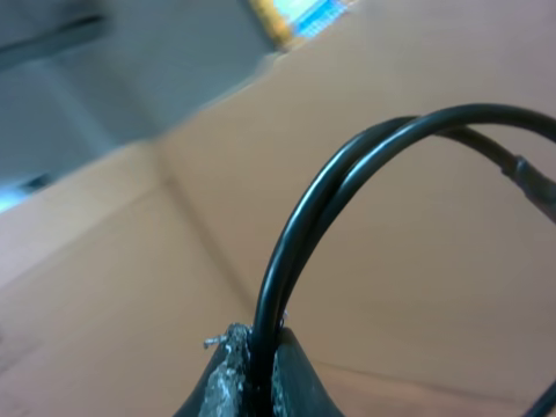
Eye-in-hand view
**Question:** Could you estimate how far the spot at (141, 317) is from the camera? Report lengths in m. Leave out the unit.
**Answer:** 0.911

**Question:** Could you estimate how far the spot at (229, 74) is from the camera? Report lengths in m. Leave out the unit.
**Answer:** 2.347

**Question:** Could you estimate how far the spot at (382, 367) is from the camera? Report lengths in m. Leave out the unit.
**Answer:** 0.877

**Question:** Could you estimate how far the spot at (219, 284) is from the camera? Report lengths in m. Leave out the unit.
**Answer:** 1.053

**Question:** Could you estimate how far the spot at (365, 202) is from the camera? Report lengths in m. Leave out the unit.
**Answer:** 0.632

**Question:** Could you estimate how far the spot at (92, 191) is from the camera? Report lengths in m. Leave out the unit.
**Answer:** 0.857

